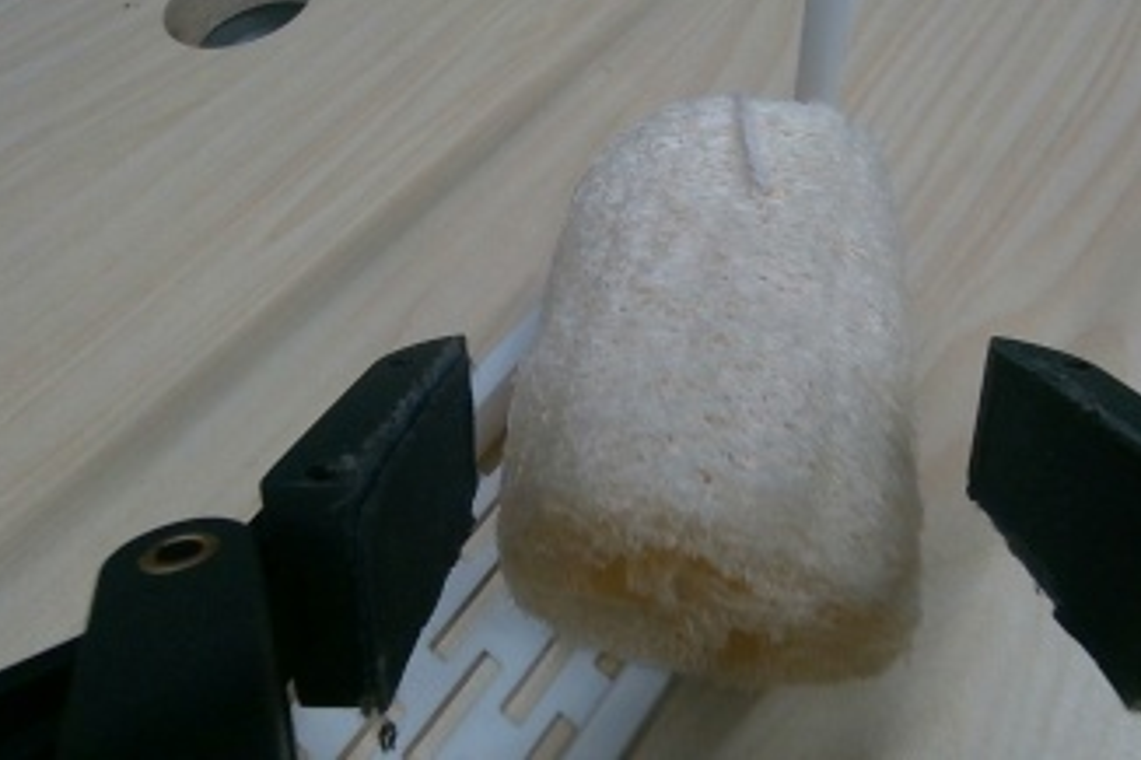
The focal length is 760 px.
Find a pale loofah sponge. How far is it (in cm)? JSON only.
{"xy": [712, 516], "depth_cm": 9.4}
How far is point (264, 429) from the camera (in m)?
0.171
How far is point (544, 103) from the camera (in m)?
0.221
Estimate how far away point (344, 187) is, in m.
0.208
